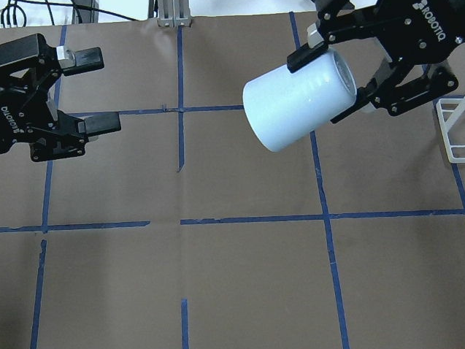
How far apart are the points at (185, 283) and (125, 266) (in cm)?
10.5
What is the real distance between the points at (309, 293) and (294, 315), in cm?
4.5
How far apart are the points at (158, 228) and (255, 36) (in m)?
0.471
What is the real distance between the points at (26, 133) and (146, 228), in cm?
39.6
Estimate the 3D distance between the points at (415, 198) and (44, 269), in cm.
64.5
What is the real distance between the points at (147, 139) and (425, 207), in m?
0.502
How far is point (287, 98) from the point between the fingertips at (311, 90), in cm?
3.9
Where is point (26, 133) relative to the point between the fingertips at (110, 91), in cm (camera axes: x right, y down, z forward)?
-8.4, 4.2, 0.1
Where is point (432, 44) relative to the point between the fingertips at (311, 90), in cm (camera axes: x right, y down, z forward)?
8.4, -2.3, -5.5
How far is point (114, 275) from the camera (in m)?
0.852
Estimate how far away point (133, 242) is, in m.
0.871
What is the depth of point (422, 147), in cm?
91.8
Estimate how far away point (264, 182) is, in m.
0.905
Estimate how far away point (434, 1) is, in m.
0.393
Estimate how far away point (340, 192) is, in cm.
89.6
